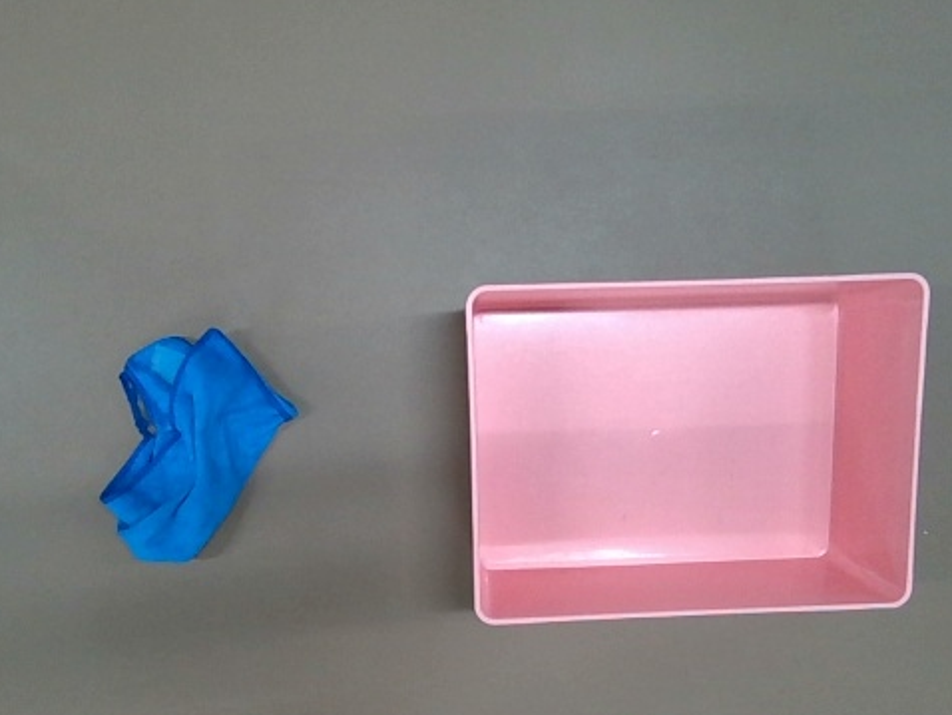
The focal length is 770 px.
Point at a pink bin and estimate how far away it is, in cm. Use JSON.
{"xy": [696, 447], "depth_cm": 63.3}
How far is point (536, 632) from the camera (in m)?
0.657
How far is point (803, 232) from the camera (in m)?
0.609
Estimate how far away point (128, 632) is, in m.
0.658
